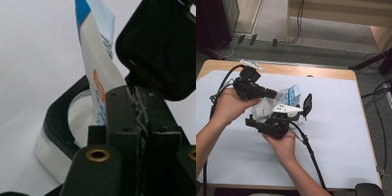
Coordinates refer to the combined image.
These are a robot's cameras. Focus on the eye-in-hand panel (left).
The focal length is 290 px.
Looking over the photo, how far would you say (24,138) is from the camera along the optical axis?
0.911 feet

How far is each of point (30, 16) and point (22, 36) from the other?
0.110 ft

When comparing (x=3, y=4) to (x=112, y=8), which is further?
(x=112, y=8)

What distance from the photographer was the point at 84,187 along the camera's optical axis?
0.206ft

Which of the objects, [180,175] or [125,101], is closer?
[180,175]

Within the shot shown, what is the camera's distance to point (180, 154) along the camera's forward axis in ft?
0.248

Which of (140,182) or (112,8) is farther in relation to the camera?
(112,8)

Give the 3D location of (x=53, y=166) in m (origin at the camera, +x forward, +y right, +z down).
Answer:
(0.241, -0.038, 0.058)

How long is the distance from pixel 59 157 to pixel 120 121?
0.142 meters

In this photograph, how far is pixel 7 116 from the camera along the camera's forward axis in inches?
11.17

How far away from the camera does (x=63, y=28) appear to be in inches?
14.19

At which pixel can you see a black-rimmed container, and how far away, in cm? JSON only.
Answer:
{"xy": [62, 125], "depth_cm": 20.7}

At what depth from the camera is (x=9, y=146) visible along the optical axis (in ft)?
0.887

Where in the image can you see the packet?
(94, 46)

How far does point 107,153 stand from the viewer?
7.6cm

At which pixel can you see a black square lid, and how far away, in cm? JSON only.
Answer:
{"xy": [171, 44], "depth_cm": 21.3}

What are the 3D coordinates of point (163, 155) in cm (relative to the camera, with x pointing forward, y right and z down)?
(8.3, 1.9, 1.7)

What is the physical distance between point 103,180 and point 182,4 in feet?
0.550

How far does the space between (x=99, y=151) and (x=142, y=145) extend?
17 millimetres

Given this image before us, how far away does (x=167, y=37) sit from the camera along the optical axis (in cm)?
21.3
